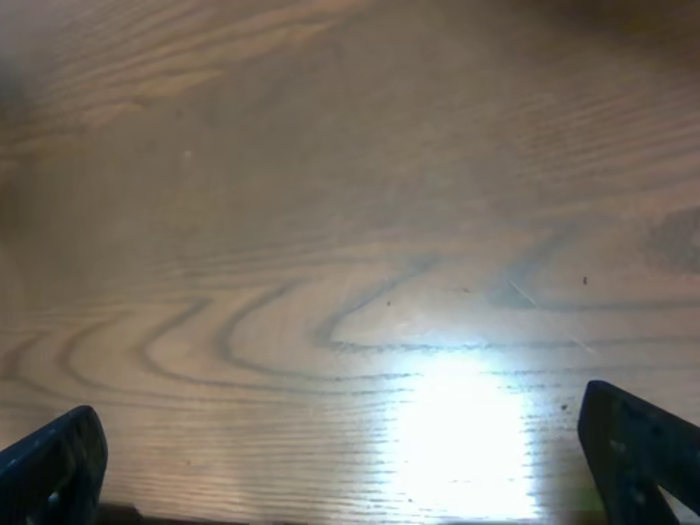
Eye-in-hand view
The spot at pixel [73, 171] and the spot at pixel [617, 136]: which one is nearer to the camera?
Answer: spot at pixel [617, 136]
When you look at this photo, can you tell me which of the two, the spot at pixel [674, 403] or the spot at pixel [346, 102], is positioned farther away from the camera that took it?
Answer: spot at pixel [346, 102]
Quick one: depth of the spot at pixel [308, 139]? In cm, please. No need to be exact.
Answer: 36
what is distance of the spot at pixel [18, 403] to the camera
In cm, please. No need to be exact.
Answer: 51
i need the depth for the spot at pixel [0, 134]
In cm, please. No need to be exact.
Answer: 48
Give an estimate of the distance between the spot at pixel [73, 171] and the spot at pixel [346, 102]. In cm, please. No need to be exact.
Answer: 29
